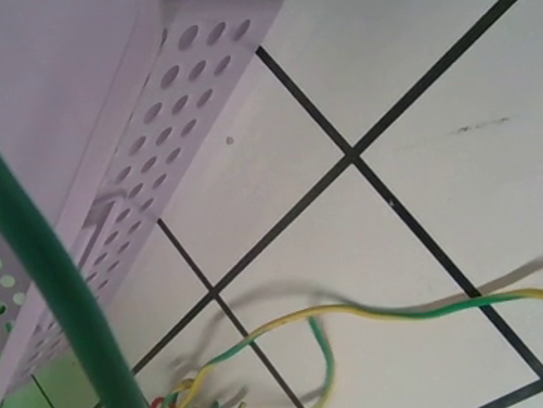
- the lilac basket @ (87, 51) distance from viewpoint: 28.1 centimetres.
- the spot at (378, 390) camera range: 24.1 centimetres.
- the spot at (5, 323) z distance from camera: 32.3 centimetres.
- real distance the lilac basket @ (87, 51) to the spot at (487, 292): 20.6 centimetres.
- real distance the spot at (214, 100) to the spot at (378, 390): 13.3 centimetres.
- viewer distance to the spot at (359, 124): 21.8 centimetres.
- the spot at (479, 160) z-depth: 19.9 centimetres.
